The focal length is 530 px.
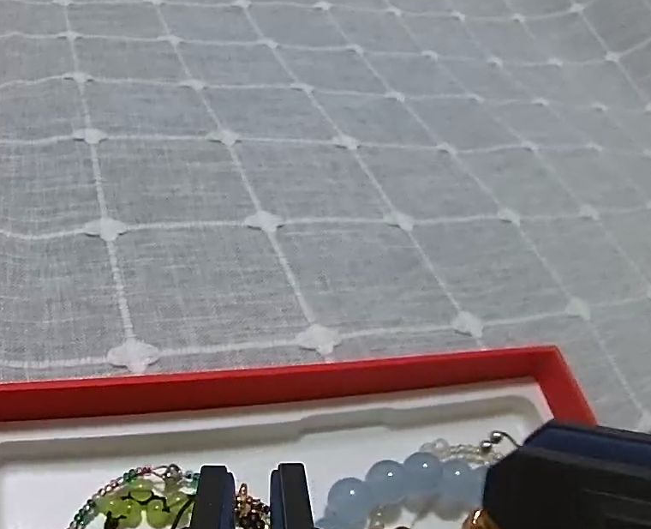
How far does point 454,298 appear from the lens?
0.287 metres

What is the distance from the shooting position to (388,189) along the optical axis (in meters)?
0.337

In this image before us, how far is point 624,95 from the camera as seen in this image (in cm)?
53.7

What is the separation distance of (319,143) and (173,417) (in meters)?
0.232

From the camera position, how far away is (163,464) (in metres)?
0.149

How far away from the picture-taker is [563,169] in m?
0.409

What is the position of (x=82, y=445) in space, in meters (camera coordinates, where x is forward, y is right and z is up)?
(0.142, -0.059, -0.044)

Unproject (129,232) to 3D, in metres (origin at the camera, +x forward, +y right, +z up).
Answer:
(0.261, -0.084, 0.014)

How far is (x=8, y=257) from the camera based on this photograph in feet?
0.761

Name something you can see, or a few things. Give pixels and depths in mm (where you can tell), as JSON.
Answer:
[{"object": "grey checked bedspread", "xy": [173, 77], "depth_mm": 376}, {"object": "small bronze charm", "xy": [252, 510], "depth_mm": 149}, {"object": "red box", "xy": [259, 381], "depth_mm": 157}, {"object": "blue bracelet", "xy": [419, 479]}, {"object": "green bracelet", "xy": [130, 515]}]

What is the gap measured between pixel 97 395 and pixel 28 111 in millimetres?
230

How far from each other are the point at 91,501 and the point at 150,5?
0.419 meters

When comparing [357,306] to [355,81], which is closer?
[357,306]

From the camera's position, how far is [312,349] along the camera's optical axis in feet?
0.790

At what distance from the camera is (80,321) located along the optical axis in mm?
219

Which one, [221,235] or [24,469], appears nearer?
[24,469]

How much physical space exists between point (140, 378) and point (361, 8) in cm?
47.1

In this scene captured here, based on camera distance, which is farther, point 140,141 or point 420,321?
point 140,141
